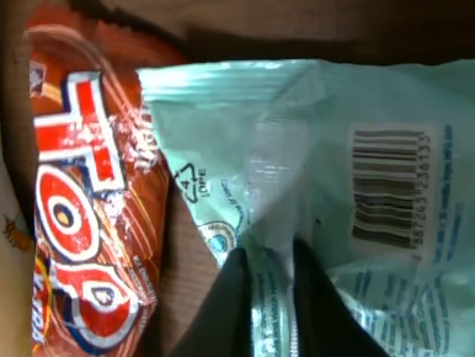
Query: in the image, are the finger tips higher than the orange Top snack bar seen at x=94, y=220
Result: No.
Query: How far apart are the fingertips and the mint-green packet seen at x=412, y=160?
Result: 4.5 centimetres.
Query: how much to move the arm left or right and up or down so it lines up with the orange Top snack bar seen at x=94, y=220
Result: 4.8 centimetres left, 0.1 centimetres up.
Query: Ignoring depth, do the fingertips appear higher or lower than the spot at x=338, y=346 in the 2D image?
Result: Higher.
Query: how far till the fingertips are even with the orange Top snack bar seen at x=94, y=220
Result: 2.1 centimetres.
